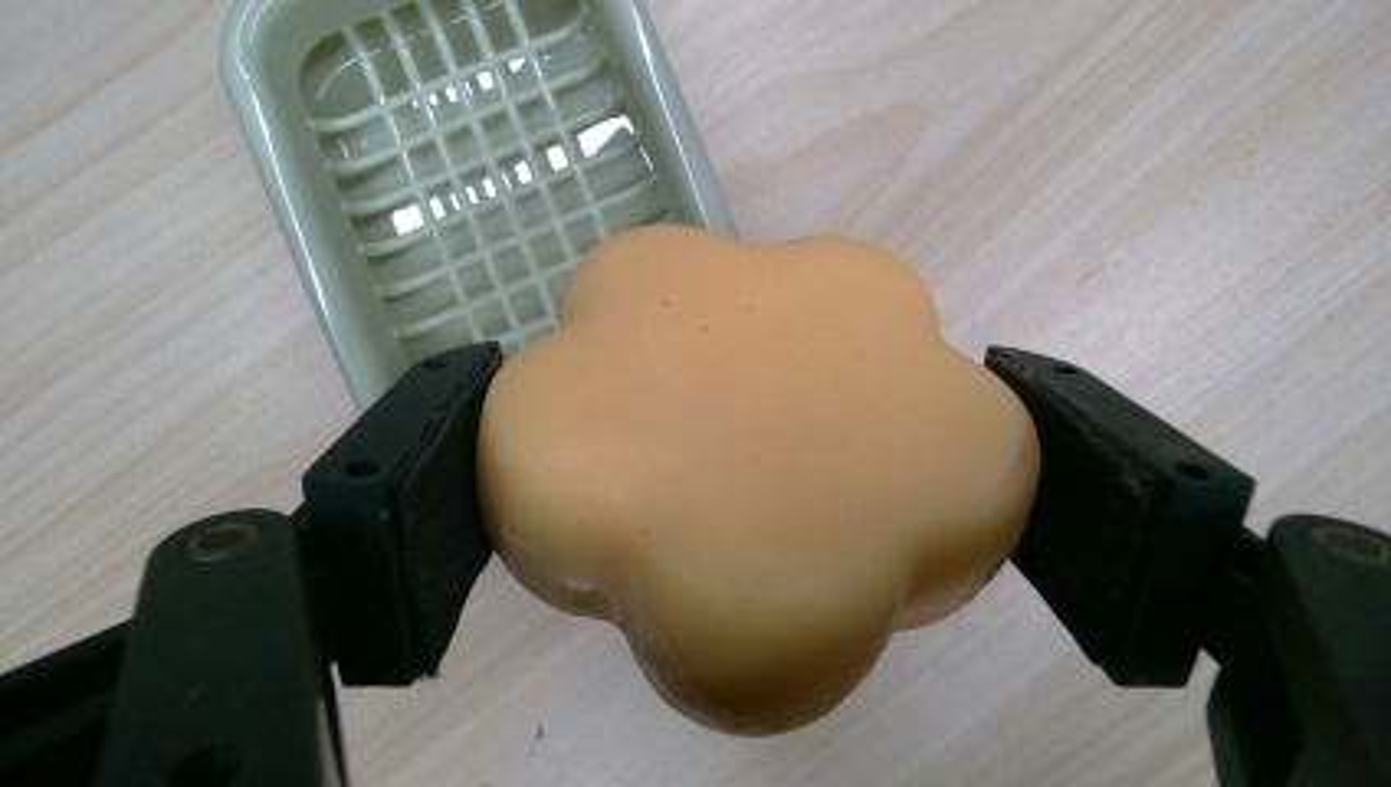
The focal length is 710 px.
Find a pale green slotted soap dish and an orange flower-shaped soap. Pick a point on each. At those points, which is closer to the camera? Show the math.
Pale green slotted soap dish: pixel (470, 129), depth: about 17.0 cm
Orange flower-shaped soap: pixel (759, 460), depth: about 7.6 cm
Compare the depths: 7.6 < 17.0
Answer: orange flower-shaped soap
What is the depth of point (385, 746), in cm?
17.7
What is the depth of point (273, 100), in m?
0.153
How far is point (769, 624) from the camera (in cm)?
6.6
